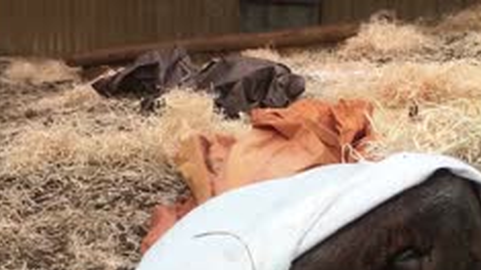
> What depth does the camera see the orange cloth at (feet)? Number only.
15.0
